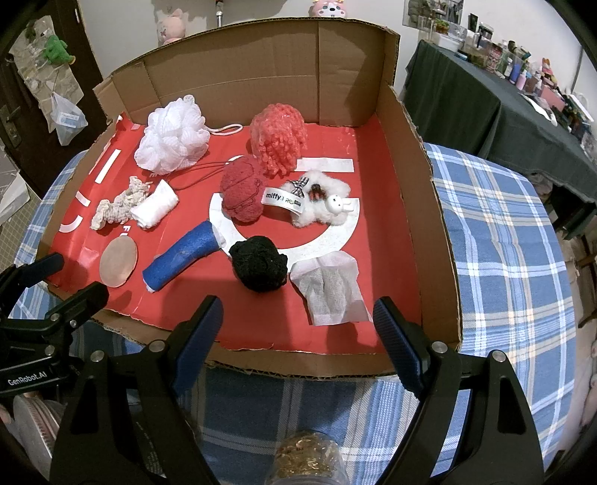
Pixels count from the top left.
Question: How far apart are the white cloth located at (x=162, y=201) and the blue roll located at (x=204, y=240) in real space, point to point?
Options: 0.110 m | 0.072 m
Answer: 0.072 m

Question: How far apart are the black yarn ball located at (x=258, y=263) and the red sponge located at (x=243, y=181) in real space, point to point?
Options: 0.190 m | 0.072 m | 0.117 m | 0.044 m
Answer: 0.072 m

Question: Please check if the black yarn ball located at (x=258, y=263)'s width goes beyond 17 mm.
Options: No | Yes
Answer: Yes

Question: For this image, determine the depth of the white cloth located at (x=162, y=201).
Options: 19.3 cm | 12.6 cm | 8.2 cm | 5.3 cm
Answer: 19.3 cm

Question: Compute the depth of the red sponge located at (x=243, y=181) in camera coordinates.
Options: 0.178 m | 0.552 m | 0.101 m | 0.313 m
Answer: 0.178 m

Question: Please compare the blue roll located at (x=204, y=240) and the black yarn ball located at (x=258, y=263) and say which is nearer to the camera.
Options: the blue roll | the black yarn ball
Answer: the black yarn ball

